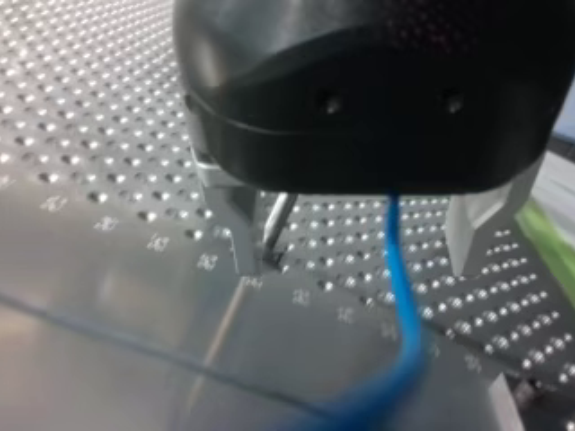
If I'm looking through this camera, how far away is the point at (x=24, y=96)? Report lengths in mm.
Roughly 275 millimetres.

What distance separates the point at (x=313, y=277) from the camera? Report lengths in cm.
23.6 centimetres, roughly.

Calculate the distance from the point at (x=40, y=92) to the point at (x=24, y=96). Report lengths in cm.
It comes to 1.1 centimetres.

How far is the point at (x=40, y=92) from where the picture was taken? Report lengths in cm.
About 28.5 centimetres.

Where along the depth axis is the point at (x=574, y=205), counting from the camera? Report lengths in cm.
The point at (x=574, y=205) sits about 60.0 centimetres away.

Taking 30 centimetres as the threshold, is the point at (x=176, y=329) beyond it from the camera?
Nope.

